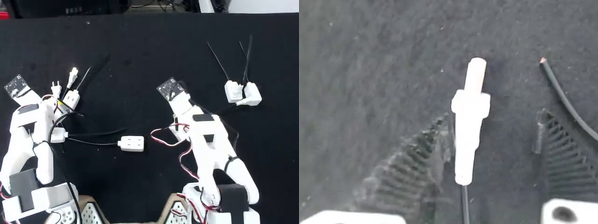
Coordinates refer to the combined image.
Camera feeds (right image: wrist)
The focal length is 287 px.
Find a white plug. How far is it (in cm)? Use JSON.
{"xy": [470, 118], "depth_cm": 11.5}
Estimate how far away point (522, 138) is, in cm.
13.7
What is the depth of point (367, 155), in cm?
12.7
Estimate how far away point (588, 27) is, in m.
0.13
